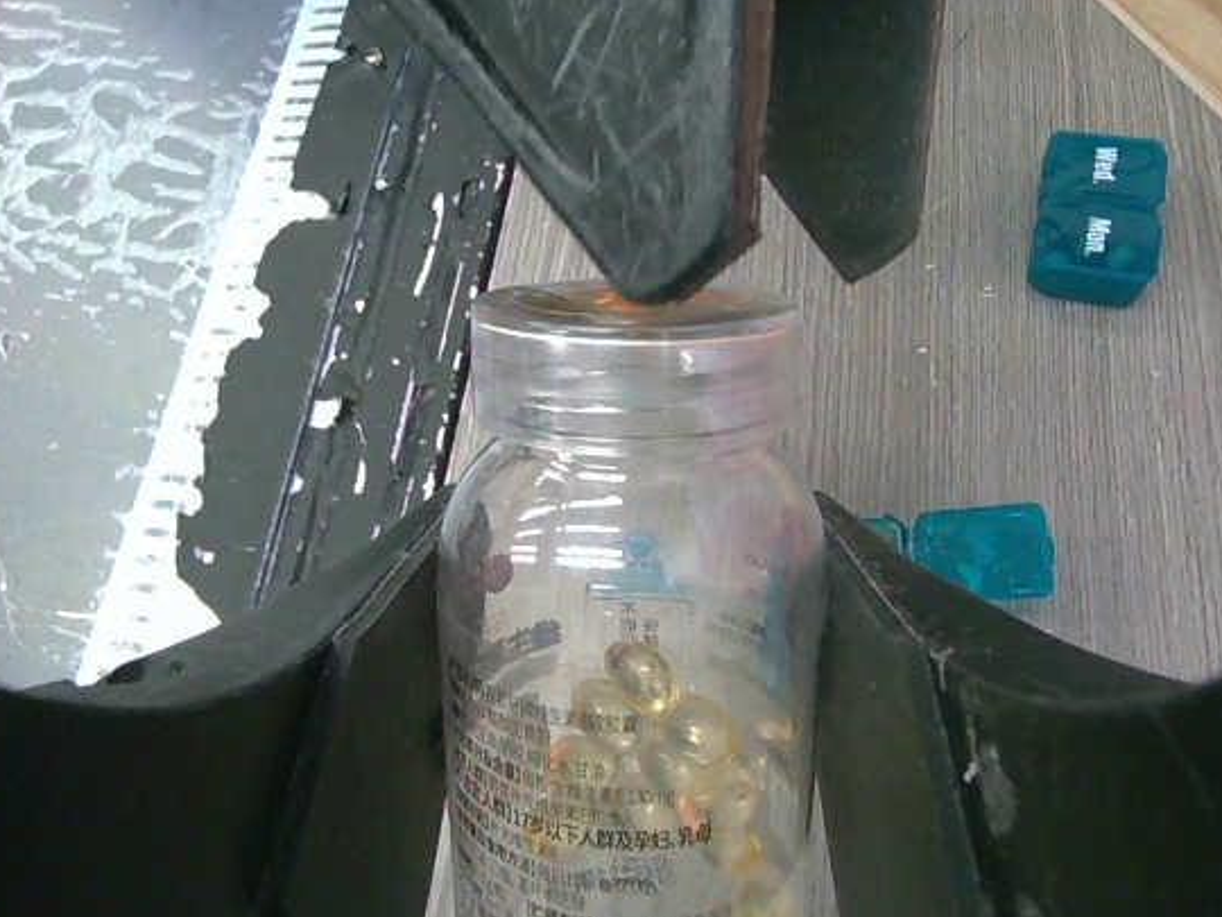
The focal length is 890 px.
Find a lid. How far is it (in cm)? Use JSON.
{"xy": [591, 370], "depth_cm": 9.1}
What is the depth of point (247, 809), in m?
0.064
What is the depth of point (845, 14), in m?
0.131
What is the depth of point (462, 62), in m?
0.079
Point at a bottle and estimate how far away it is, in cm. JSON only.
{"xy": [630, 571], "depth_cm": 9.2}
